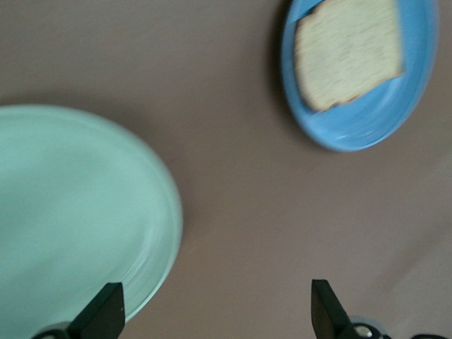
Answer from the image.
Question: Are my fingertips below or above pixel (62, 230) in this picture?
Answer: below

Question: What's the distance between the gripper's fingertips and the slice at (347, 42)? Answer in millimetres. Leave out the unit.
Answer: 259

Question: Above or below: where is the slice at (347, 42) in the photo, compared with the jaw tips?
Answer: above

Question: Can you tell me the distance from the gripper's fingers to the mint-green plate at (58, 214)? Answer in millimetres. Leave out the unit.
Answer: 159

